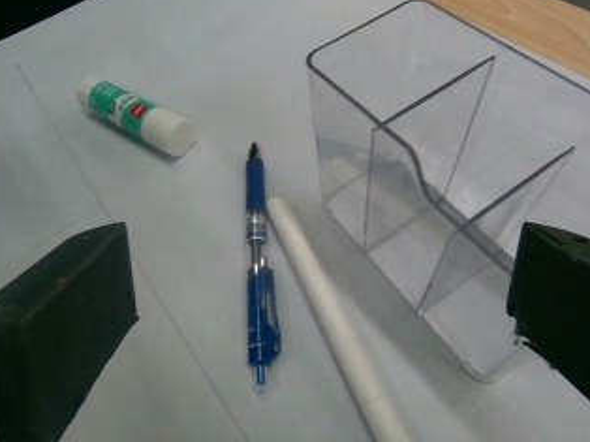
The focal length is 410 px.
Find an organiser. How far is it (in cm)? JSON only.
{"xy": [470, 145], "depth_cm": 19.2}
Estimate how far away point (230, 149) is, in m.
0.274
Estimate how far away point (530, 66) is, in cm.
14.3
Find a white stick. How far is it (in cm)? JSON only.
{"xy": [359, 367], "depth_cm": 18.2}
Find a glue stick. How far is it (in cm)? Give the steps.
Position in the image: (149, 121)
Edge pixels: (128, 130), (143, 99)
Size in pixels = √((143 − 128)² + (130 − 99)²) = 34 px
Actual size ≈ 2.3 cm
Distance from the camera = focal length × actual size / size in pixels = 410 × 2.3 / 34 = 27.7 cm
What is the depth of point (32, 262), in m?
0.245
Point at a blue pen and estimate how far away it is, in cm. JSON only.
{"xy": [262, 322], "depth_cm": 19.8}
